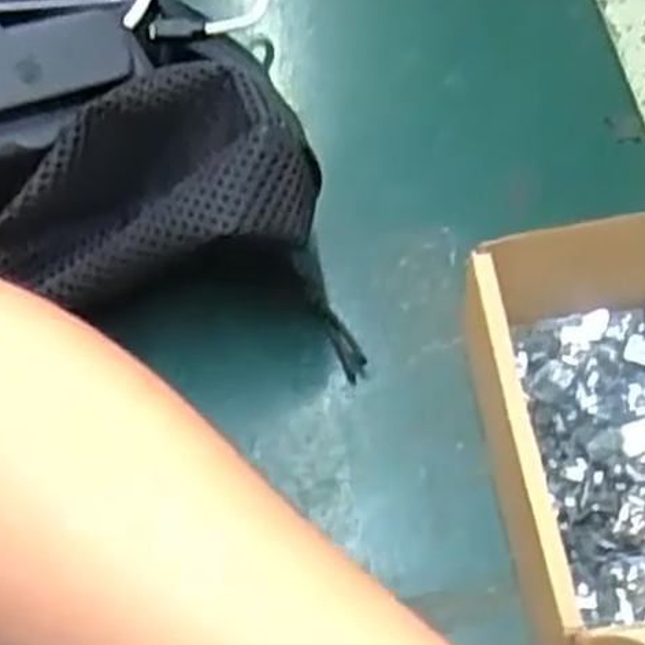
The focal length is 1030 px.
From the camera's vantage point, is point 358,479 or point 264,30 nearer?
point 358,479

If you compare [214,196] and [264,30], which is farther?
[264,30]

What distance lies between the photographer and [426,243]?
0.401m

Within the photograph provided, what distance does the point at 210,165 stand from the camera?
333 millimetres

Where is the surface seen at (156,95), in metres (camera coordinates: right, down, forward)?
(-0.053, -0.075, 0.355)

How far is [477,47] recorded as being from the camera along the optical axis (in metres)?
0.469

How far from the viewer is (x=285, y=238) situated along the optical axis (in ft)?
1.103

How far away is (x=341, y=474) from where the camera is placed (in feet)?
1.115

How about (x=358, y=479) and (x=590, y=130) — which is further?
(x=590, y=130)

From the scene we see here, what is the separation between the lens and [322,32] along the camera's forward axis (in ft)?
1.553

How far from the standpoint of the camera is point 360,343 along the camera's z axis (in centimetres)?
36.8

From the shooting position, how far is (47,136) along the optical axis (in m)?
0.361

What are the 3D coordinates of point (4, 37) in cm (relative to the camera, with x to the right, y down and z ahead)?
(-10.7, -9.6, 37.4)

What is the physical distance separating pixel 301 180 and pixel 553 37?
0.197 metres

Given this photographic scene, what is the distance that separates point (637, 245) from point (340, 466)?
12.4cm

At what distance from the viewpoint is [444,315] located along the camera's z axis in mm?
377

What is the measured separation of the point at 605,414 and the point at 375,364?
0.083 m

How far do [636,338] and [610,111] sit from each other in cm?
12.9

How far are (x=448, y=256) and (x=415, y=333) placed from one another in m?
0.040

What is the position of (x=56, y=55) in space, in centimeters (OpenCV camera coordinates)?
(-8.9, -9.1, 37.4)

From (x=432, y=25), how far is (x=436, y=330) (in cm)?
16.7
